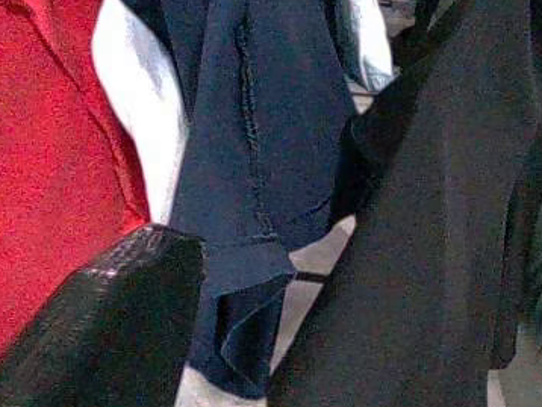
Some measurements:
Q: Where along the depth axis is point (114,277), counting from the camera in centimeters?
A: 8.0
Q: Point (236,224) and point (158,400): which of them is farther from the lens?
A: point (236,224)
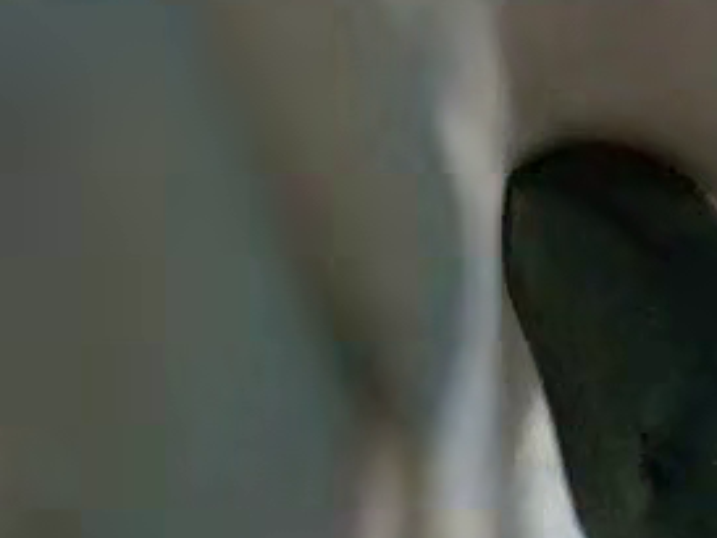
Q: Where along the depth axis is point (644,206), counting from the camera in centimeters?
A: 8.5
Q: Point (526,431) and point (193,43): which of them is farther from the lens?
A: point (526,431)
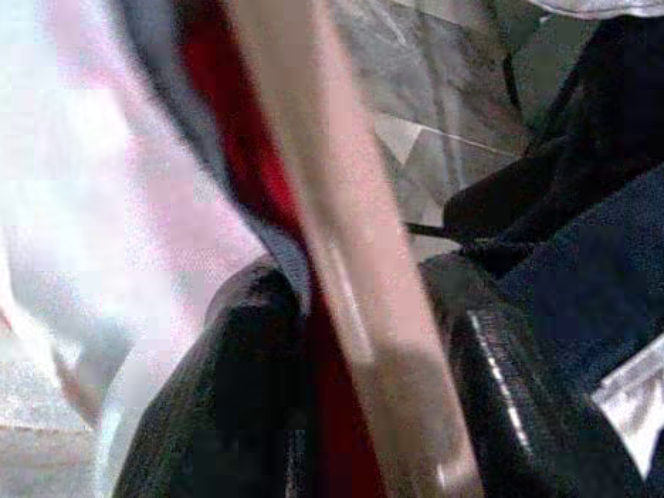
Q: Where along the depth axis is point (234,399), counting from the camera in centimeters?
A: 6.3
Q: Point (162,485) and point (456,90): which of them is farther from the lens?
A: point (456,90)
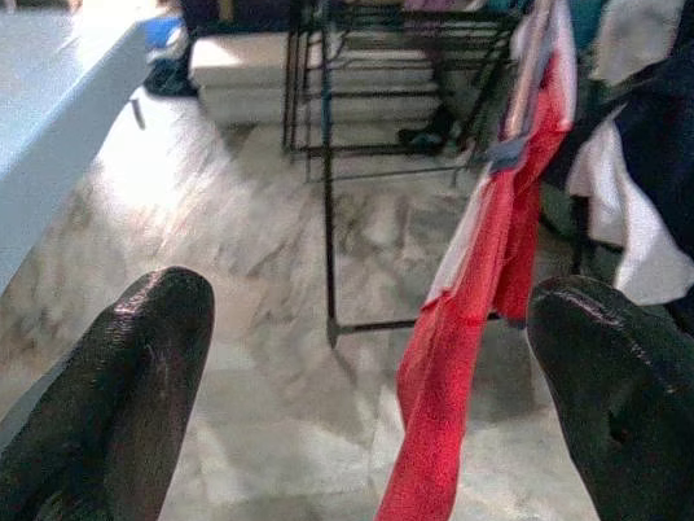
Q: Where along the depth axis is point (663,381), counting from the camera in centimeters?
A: 6.5
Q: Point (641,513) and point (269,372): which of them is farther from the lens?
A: point (269,372)
